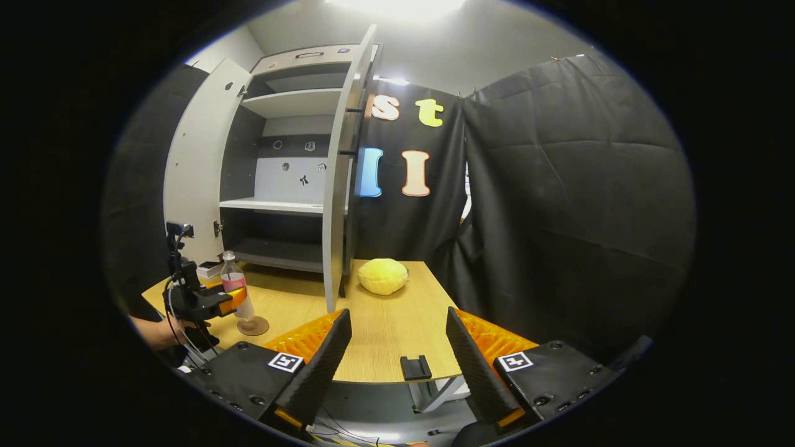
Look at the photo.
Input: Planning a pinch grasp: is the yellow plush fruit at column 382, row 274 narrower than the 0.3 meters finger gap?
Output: yes
